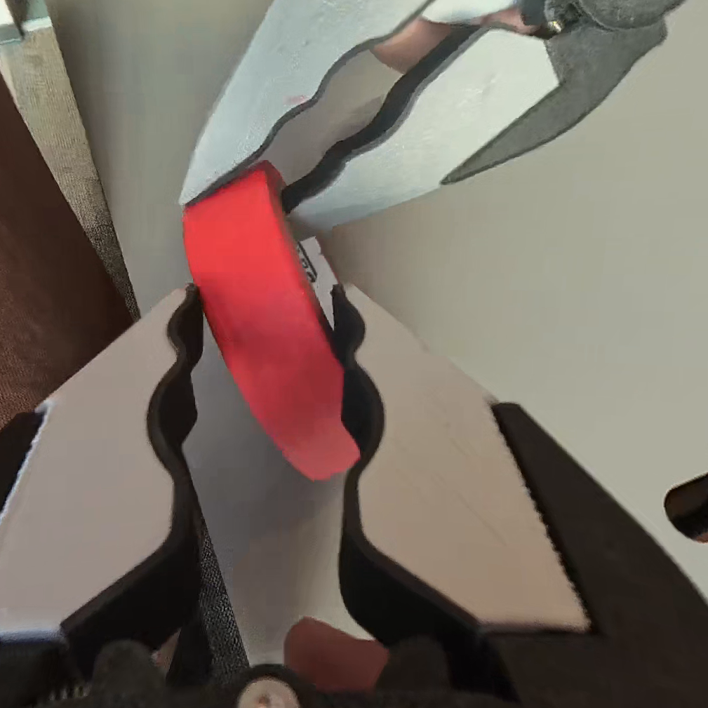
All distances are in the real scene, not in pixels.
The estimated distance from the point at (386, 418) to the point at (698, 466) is 0.178 m.
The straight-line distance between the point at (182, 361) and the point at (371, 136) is 0.089 m.
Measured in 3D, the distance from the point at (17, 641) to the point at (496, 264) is 0.233 m.
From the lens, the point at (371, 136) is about 0.156 m away.
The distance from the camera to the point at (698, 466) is 0.226 m.
